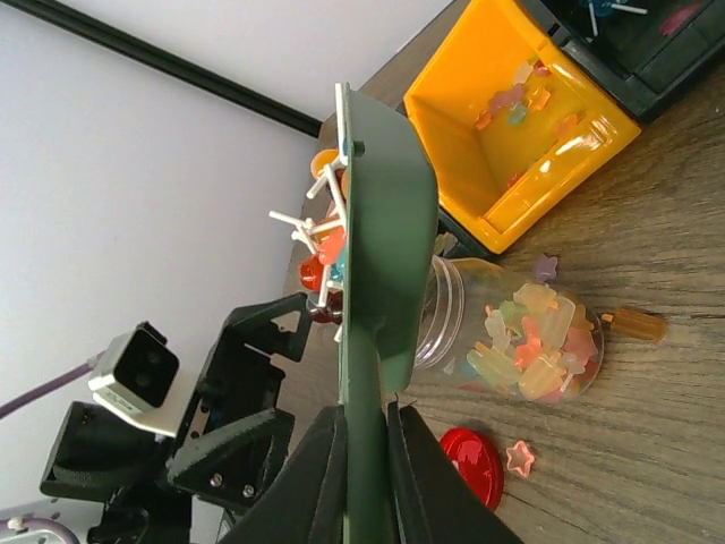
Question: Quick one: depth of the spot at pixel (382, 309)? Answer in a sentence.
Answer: The distance from the camera to the spot at pixel (382, 309) is 121 millimetres.

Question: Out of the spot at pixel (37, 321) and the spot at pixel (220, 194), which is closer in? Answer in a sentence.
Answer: From the camera's viewpoint, the closer of the spot at pixel (37, 321) and the spot at pixel (220, 194) is the spot at pixel (37, 321).

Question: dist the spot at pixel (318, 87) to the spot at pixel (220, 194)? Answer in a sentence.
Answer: distance from the spot at pixel (318, 87) to the spot at pixel (220, 194) is roughly 278 millimetres

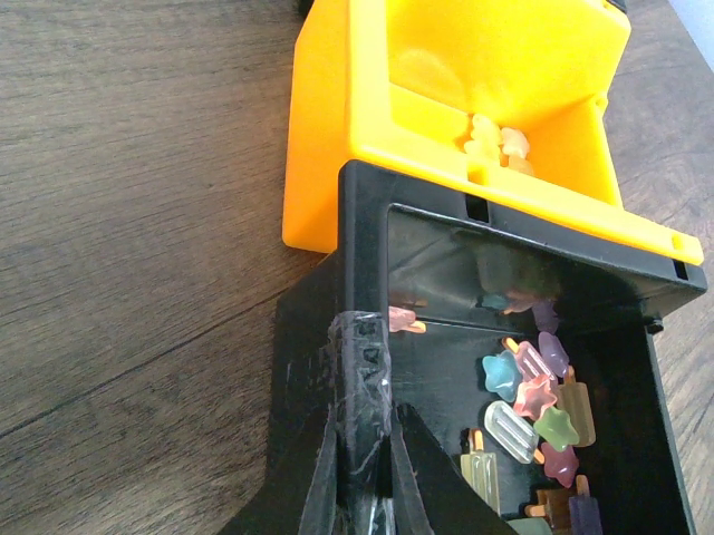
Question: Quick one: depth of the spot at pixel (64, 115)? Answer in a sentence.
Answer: The distance from the camera to the spot at pixel (64, 115) is 144 millimetres.

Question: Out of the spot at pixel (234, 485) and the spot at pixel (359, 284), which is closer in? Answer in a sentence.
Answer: From the camera's viewpoint, the closer of the spot at pixel (234, 485) and the spot at pixel (359, 284) is the spot at pixel (359, 284).

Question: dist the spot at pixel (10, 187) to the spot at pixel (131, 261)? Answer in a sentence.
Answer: distance from the spot at pixel (10, 187) to the spot at pixel (131, 261) is roughly 39 millimetres

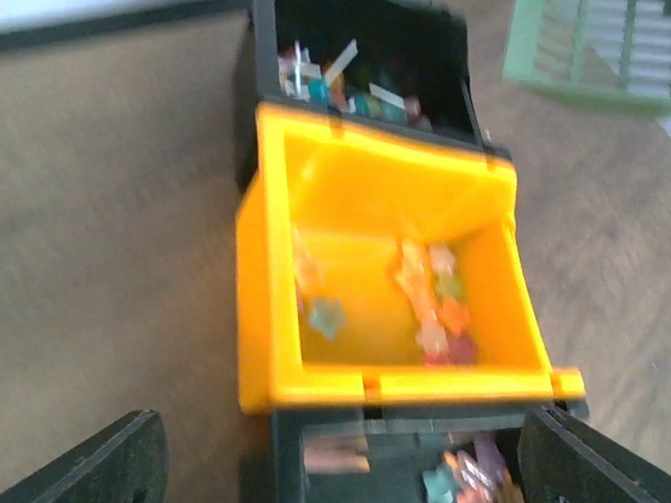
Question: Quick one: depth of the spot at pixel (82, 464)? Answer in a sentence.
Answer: The distance from the camera to the spot at pixel (82, 464) is 68 millimetres.

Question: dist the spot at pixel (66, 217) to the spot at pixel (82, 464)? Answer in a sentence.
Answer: distance from the spot at pixel (66, 217) to the spot at pixel (82, 464) is roughly 183 millimetres

